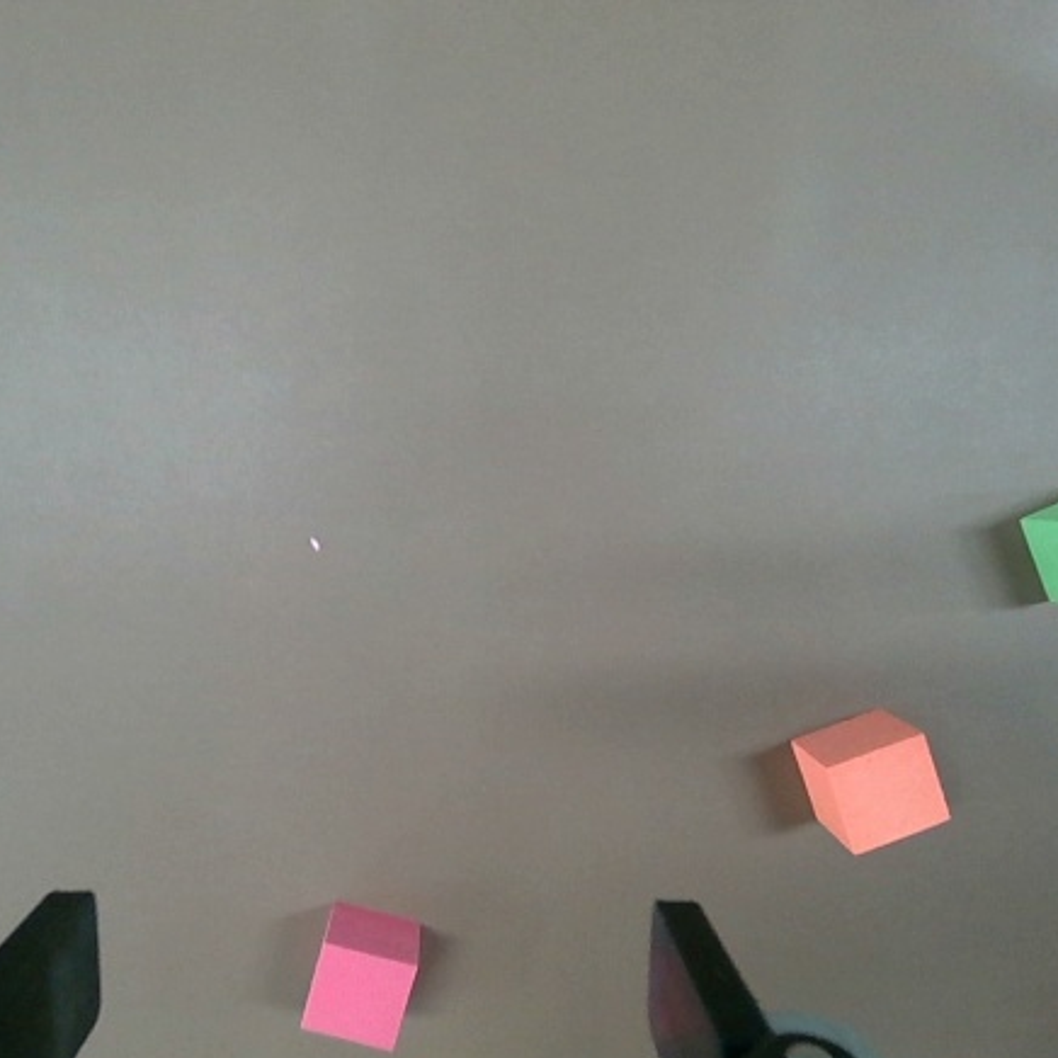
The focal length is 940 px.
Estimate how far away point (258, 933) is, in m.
0.631
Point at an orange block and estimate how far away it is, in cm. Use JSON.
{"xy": [872, 782], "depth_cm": 56.0}
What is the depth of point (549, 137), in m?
0.570
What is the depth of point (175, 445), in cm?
59.0
